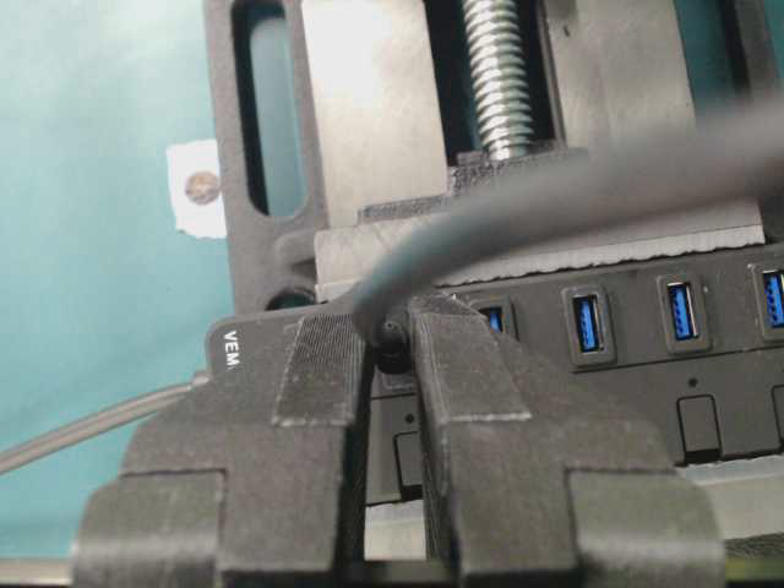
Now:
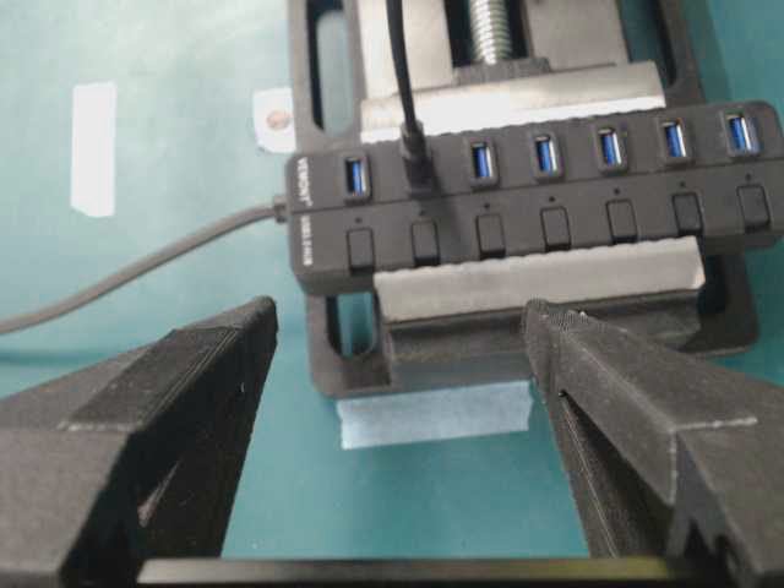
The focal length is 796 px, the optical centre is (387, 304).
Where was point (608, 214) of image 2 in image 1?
[679, 417]
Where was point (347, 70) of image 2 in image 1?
[295, 112]
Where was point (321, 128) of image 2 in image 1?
[262, 207]
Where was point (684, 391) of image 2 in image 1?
on the gripper
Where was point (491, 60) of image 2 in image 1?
[504, 150]
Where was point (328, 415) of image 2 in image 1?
out of view
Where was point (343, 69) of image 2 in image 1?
[290, 110]
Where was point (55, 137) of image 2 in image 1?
out of view
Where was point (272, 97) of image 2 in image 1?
[192, 155]
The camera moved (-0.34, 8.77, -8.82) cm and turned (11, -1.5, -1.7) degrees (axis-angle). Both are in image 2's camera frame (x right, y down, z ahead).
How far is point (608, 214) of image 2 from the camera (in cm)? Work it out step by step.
In image 1: (679, 417)
Lens distortion: small
Without the rotation = (679, 417) rotated by (-11, 1.5, 1.7) degrees = (712, 591)
Disparity in y = 591 − 214 = 377 px
Pixels from centre = 591 − 304 = 287 px
Depth = (focal length × move down − pixels from centre × move ahead) / disparity = (796 × 8.77 − 287 × (-8.82)) / 377 = (6980.92 − (-2531.34)) / 377 = 9512.26 / 377 = 25.2 cm
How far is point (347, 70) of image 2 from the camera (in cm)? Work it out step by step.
In image 1: (295, 112)
Lens distortion: small
Without the rotation = (295, 112) rotated by (-11, 1.5, 1.7) degrees = (322, 266)
Disparity in y = 266 − 70 = 196 px
Pixels from centre = 266 − 304 = -38 px
Depth = (focal length × move down − pixels from centre × move ahead) / disparity = (796 × 8.77 − (-38) × (-8.82)) / 196 = (6980.92 − 335.16) / 196 = 6645.76 / 196 = 33.9 cm
